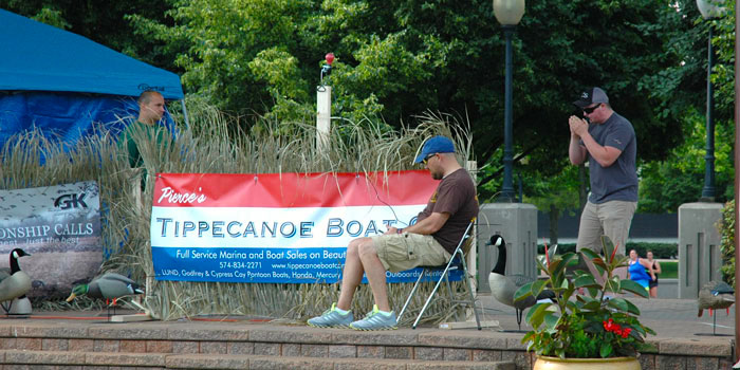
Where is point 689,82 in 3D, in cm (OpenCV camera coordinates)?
(610, -195, 3762)

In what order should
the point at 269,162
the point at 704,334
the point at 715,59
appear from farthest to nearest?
1. the point at 715,59
2. the point at 269,162
3. the point at 704,334

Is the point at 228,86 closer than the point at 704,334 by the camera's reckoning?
No

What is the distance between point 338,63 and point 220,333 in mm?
22964

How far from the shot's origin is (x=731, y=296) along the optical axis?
46.6 ft

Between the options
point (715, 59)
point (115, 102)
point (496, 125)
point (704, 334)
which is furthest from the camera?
point (496, 125)

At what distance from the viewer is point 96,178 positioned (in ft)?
62.1

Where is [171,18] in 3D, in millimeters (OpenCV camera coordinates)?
(-4432, -3723, 44125)

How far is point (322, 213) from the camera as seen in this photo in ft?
53.4

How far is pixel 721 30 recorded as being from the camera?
29.6 metres

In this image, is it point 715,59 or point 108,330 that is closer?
point 108,330

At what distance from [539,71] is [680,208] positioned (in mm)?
18067

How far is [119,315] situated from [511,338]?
463 centimetres

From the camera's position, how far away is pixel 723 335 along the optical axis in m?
13.9

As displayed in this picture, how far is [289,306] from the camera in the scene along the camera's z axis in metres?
16.3

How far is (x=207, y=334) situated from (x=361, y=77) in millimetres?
22603

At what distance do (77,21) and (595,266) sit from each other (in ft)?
95.3

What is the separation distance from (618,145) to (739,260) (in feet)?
10.1

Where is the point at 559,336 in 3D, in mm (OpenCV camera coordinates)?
(1137, 909, 11828)

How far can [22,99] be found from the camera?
2356 centimetres

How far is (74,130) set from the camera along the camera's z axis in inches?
954

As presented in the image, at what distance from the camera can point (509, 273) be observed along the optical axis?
25312 mm

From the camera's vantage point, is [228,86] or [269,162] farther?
[228,86]
